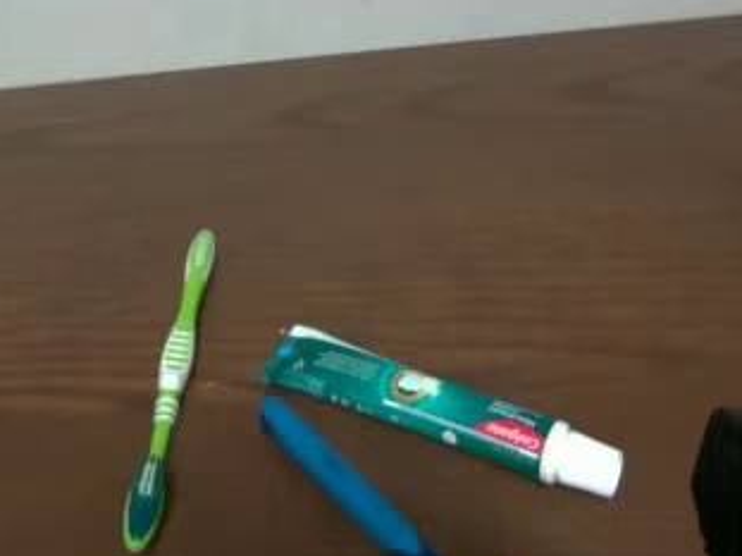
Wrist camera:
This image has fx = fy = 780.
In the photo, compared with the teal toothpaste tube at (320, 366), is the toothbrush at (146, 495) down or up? down
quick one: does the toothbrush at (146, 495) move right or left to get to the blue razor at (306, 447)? right
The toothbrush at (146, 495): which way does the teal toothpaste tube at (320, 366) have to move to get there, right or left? left
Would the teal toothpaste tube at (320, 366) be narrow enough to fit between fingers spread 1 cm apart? no
